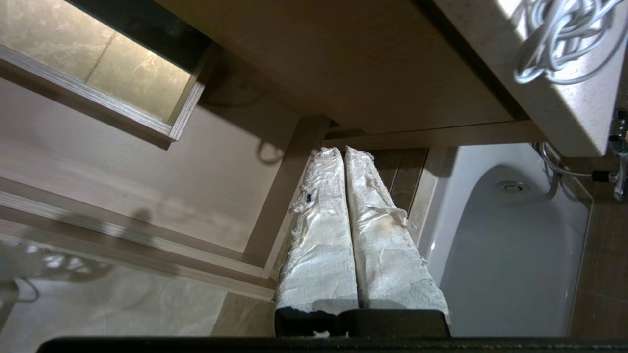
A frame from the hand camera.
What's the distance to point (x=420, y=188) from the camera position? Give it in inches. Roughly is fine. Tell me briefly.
The distance from the camera to point (x=420, y=188) is 24 in.

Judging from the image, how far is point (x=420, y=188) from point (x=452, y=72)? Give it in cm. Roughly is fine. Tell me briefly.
The Euclidean distance from point (x=420, y=188) to point (x=452, y=72) measures 29 cm.

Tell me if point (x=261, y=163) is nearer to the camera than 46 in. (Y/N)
Y.

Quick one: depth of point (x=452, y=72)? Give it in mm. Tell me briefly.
From the lens, point (x=452, y=72) is about 360 mm away.

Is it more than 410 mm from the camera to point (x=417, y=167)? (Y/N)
Y.

